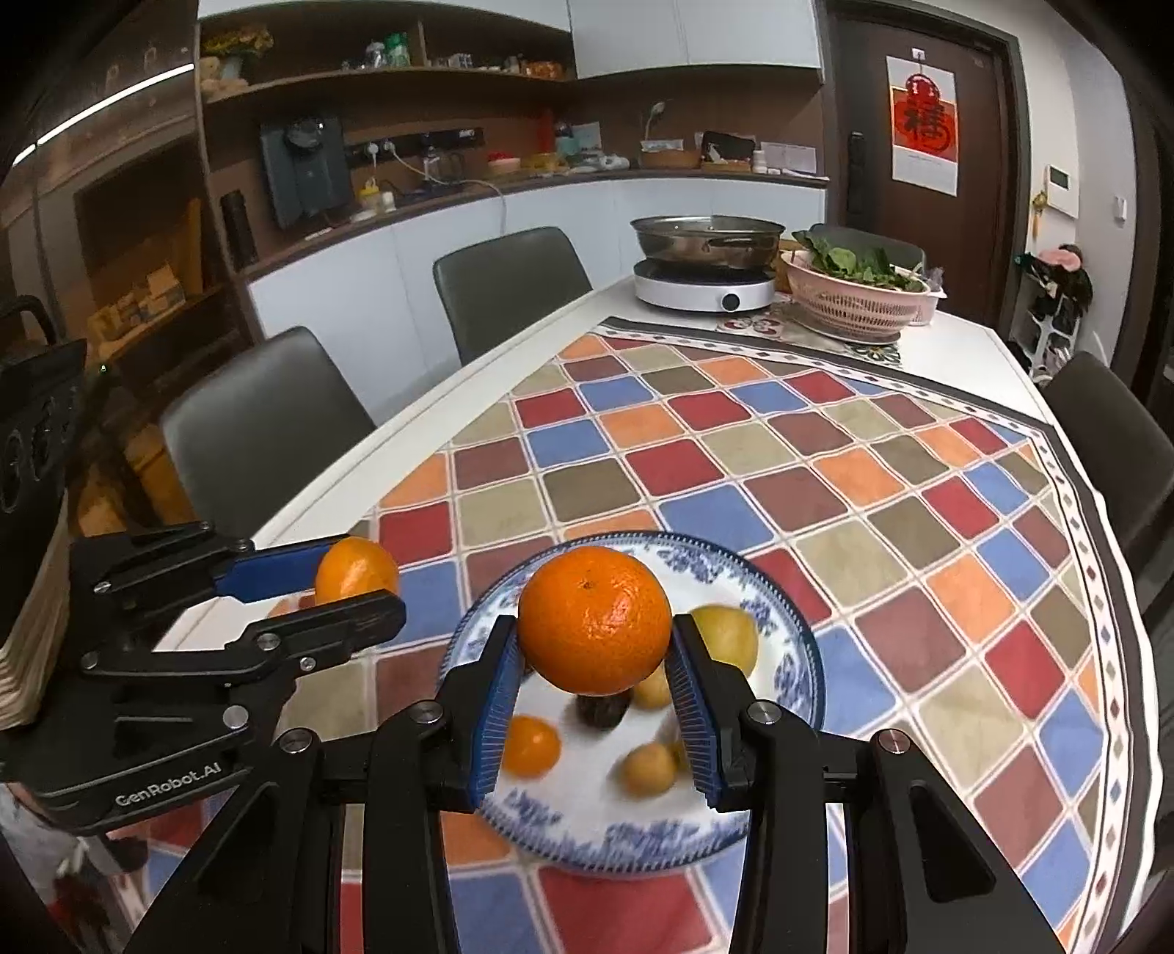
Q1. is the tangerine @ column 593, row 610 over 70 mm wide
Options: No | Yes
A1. No

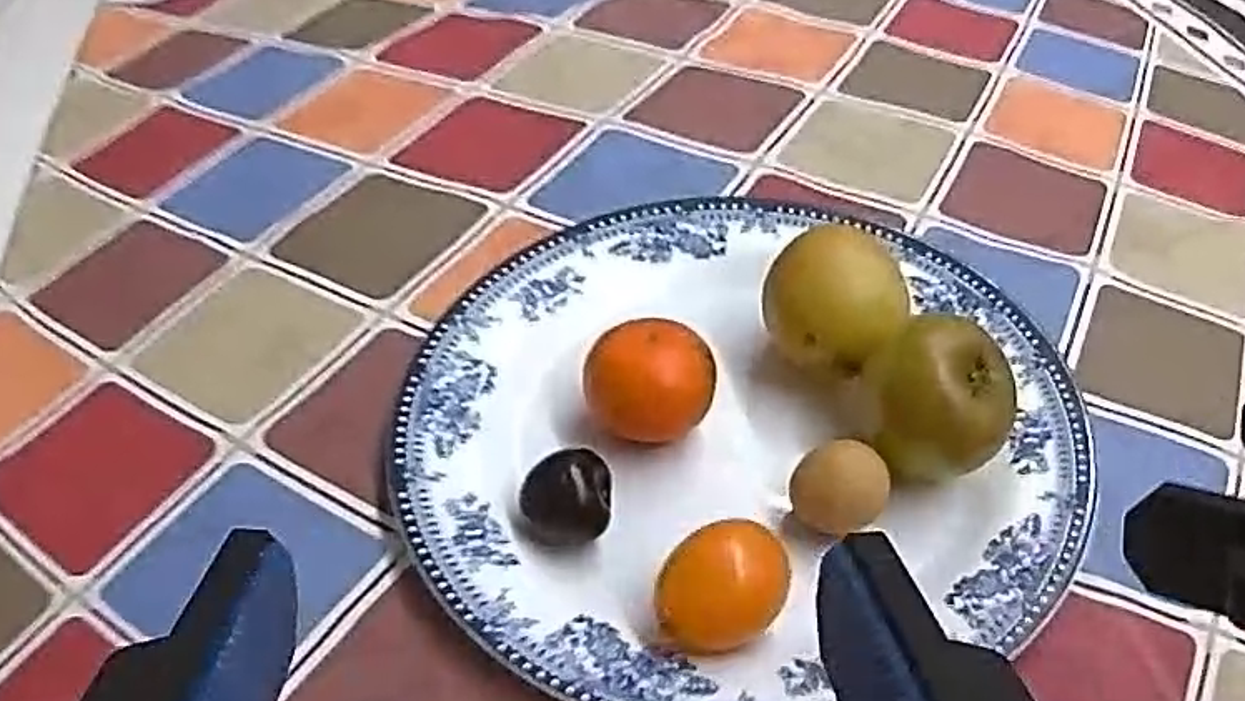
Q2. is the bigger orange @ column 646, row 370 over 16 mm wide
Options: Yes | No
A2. Yes

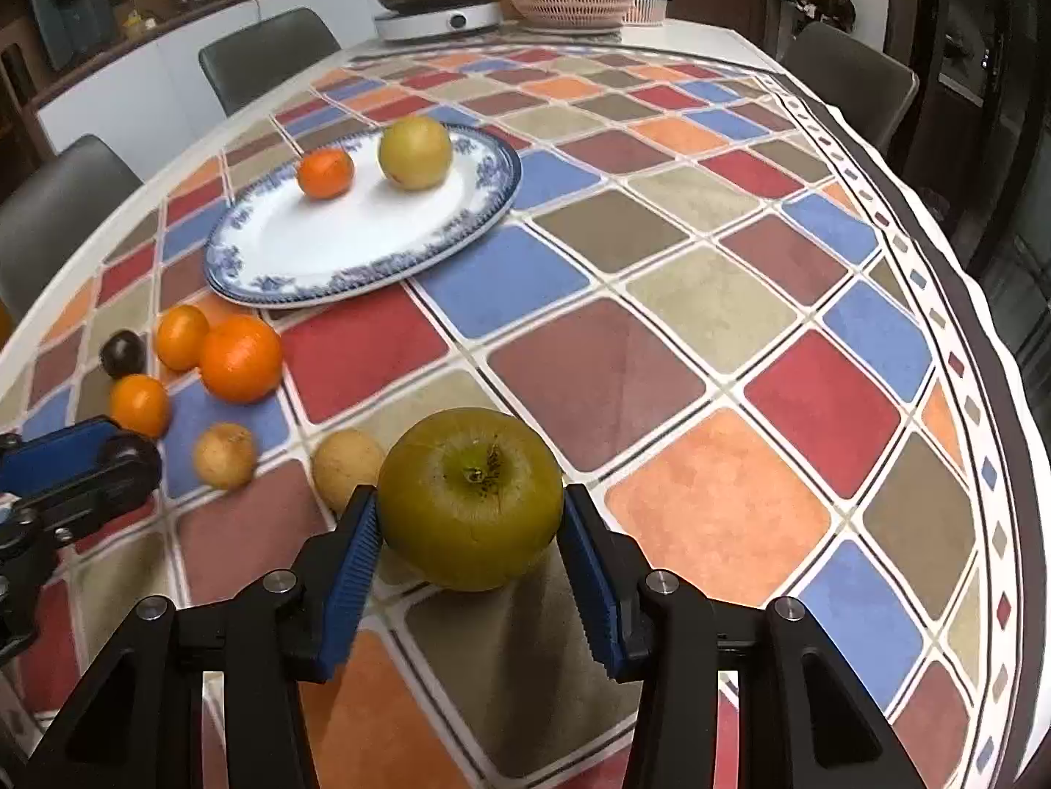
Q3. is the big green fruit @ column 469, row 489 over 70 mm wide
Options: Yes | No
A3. No

